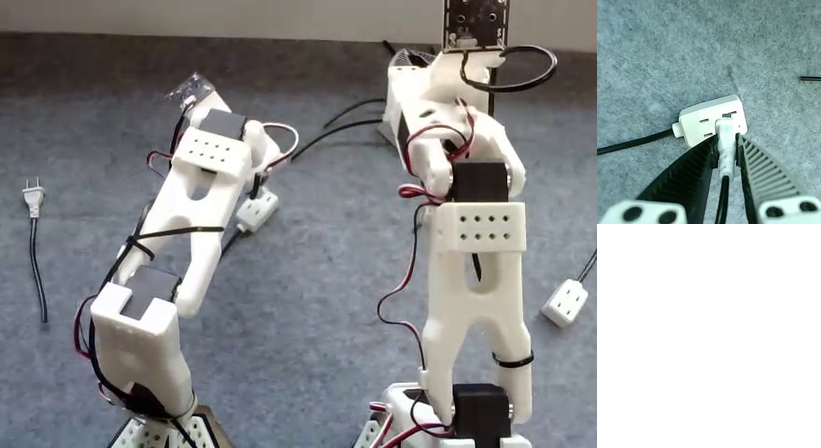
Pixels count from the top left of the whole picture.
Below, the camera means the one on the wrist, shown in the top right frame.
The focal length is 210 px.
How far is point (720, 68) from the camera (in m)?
0.169
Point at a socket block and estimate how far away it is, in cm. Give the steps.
Location: (701, 123)
Edge pixels: (673, 130), (744, 112)
Span in the image = √((744 - 673)² + (130 - 112)²) = 73 px
True span ≈ 5.8 cm
Depth = focal length · true span / span in the image = 210 · 5.8 / 73 = 16.7 cm
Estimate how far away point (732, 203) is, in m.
0.210
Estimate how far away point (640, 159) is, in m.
0.175
